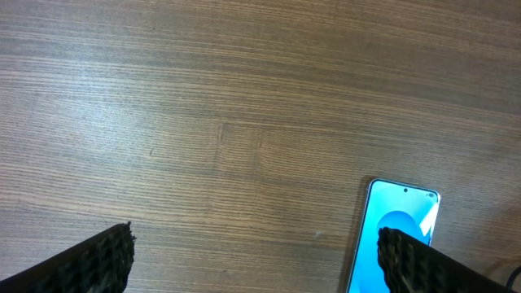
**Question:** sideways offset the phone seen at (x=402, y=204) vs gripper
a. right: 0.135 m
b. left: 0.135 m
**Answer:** a. right: 0.135 m

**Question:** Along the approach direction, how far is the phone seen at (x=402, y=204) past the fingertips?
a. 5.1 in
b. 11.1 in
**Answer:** a. 5.1 in

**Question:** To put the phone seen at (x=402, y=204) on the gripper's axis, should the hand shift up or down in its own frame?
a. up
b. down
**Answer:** b. down

